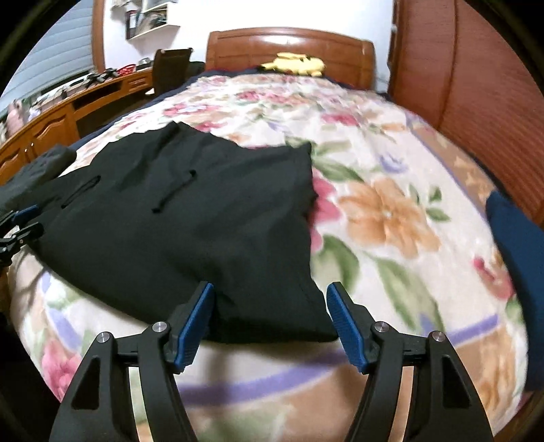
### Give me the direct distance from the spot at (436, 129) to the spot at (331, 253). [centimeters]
102.0

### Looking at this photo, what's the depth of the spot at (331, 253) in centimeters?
17.3

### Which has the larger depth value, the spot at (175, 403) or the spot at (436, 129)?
spot at (436, 129)

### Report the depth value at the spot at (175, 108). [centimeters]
67.3

